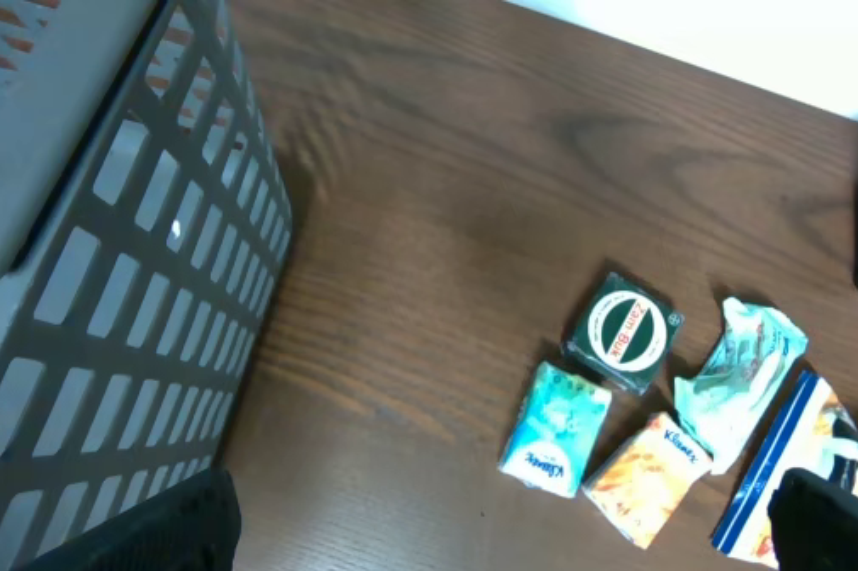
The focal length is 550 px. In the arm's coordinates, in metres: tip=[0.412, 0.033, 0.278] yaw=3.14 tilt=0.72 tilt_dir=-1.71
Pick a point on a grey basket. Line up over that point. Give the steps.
Grey basket: at (89, 308)
Spot straight below the gripper: (444, 464)
Error right in the picture ~ -0.111 m
Error up in the picture ~ 0.047 m
Picture right, in the arm's axes = (cos(yaw), sin(yaw)) = (cos(3.14), sin(3.14)) = (-1.000, 0.002)
Picture up, in the arm's axes = (-sin(yaw), cos(yaw)) = (-0.002, -1.000)
Move = error right * picture right + error up * picture up = -0.111 * (-1.000, 0.002) + 0.047 * (-0.002, -1.000) = (0.111, -0.047) m
Goal = tip + move = (0.412, 0.033) + (0.111, -0.047) = (0.523, -0.014) m
Length of the move = sqrt(0.111**2 + (-0.047)**2) = 0.121 m
Already lined up (within 0.02 m)? 0.121 >= 0.02, so no
